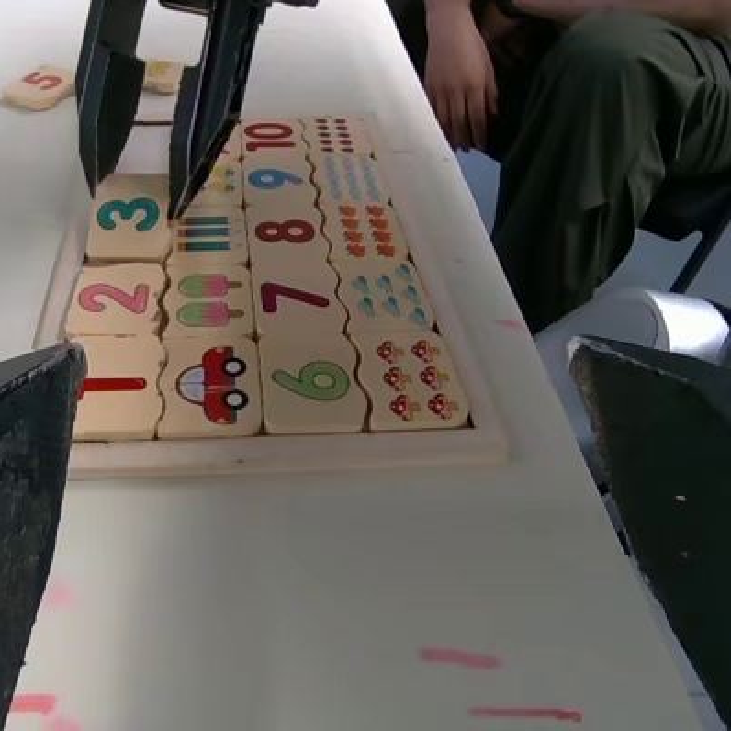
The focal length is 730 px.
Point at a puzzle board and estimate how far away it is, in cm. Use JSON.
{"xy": [316, 355], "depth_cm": 21.9}
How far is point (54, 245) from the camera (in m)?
0.264
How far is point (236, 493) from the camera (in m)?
0.185
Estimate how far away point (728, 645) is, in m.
0.070
